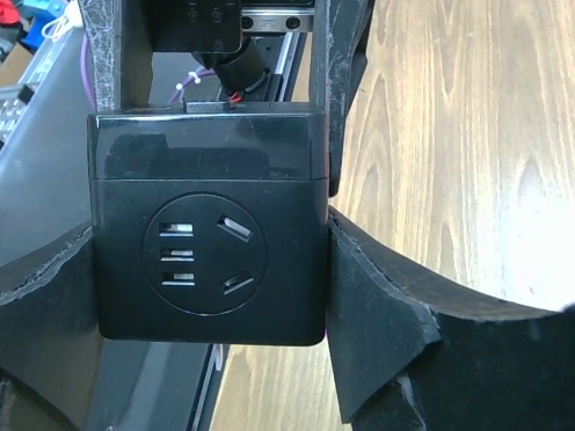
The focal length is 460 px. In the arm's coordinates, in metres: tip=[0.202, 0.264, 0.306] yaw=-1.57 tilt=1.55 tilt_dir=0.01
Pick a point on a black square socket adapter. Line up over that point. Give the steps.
Black square socket adapter: pixel (210, 190)
Spot straight below the gripper: (370, 392)
Offset right in the image ≈ 0.015 m (measured in the arm's xy plane; from this camera angle, the point appears left of the landing spot)
Offset up in the image ≈ -0.016 m (measured in the arm's xy plane; from this camera angle, the point appears above the landing spot)
Image right, in the arm's axes = (cos(yaw), sin(yaw)) = (cos(-1.57), sin(-1.57)) = (0.001, -1.000)
Image up, in the arm's axes = (-sin(yaw), cos(yaw)) = (1.000, 0.001)
Move = offset right × image right + offset up × image up = 0.015 × (0.001, -1.000) + (-0.016) × (1.000, 0.001) = (-0.016, -0.015) m
New position = tip + move = (0.202, 0.264) + (-0.016, -0.015) = (0.186, 0.249) m
Distance to move = √((-0.016)² + (-0.015)²) = 0.022 m
Lined up before moving (within 0.02 m)? 0.022 ≥ 0.02, so no
